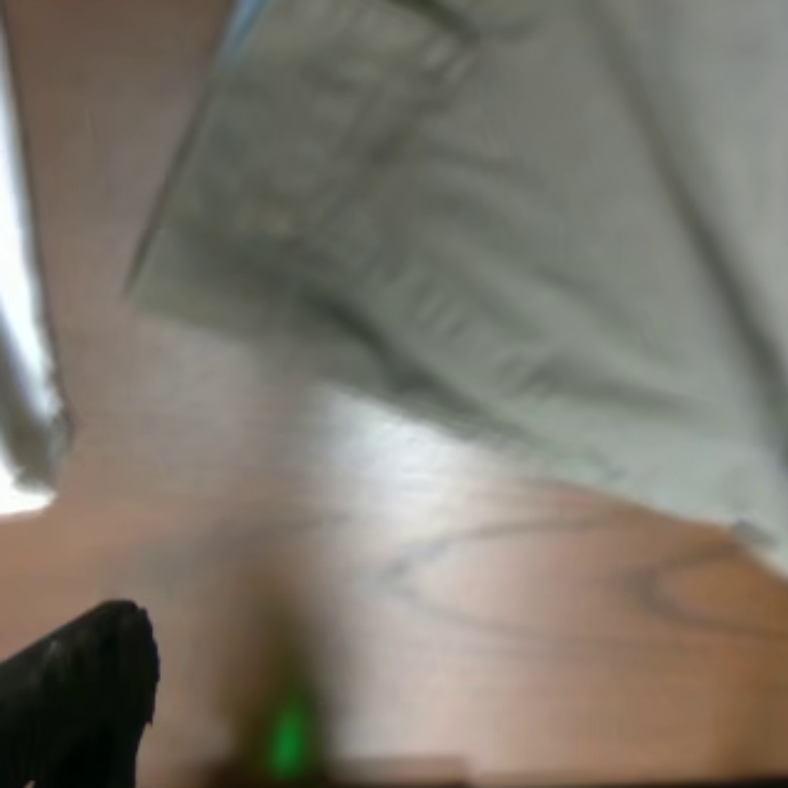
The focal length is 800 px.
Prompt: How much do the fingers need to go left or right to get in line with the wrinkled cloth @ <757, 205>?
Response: Just about 3.5 inches right.

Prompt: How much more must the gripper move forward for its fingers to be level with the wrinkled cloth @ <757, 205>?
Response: 7.3 inches ahead.

